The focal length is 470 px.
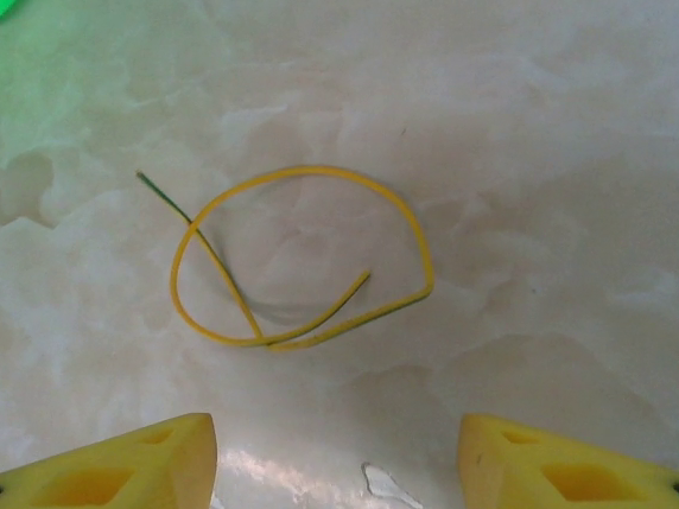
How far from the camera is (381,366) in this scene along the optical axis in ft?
0.379

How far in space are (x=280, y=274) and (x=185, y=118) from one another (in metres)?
0.058

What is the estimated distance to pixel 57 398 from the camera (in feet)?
0.506

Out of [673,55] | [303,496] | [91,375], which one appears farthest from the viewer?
[91,375]

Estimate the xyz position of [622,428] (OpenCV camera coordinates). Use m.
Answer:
(0.059, 0.036, 0.096)

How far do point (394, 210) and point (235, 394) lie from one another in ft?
0.220

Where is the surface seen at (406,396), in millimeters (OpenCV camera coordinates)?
(16, 35, 113)

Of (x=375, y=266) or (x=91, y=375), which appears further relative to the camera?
(x=91, y=375)

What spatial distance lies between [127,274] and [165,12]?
8.3 cm

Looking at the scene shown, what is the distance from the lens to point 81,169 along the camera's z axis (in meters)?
0.156

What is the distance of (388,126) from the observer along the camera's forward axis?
11.8 centimetres

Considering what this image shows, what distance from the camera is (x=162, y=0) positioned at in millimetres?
147

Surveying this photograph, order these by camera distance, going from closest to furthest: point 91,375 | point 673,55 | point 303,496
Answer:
point 673,55 < point 303,496 < point 91,375

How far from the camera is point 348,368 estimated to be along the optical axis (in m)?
0.118

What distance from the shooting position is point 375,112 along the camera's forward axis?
0.392 feet

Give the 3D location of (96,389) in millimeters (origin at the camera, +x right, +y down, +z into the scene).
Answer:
(-78, 44, 148)

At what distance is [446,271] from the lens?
4.37 inches

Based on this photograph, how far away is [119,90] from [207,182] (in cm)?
4.8

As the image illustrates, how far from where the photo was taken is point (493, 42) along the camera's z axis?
0.110 m

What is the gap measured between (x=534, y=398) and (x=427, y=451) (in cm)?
2.8

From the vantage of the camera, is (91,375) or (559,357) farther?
(91,375)

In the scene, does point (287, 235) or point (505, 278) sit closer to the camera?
point (505, 278)

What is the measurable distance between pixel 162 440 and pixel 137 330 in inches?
2.87
